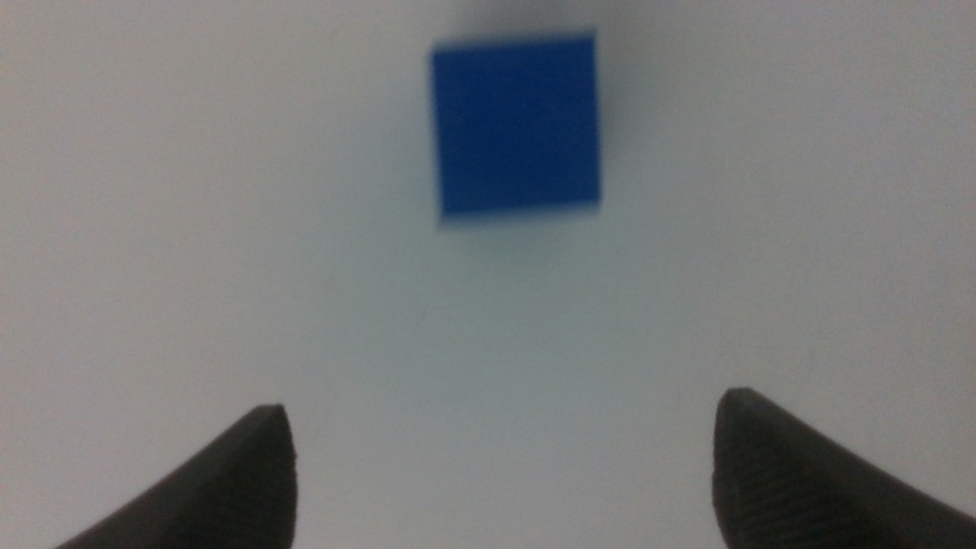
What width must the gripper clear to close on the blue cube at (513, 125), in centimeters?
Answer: roughly 4.7 cm
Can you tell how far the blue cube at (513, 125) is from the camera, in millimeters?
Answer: The camera is 198 mm from the blue cube at (513, 125).
